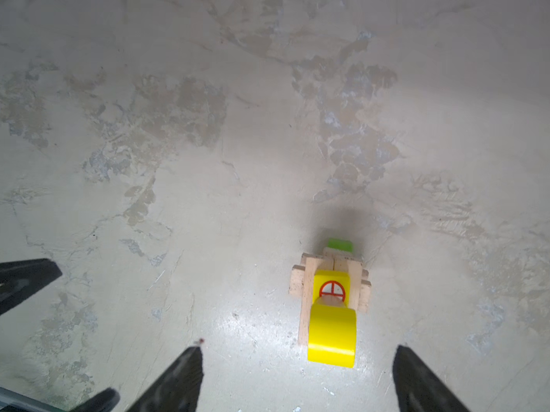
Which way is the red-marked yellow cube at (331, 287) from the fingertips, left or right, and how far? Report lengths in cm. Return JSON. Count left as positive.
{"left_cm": -3}

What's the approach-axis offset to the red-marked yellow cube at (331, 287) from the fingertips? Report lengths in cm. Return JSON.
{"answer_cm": 10}

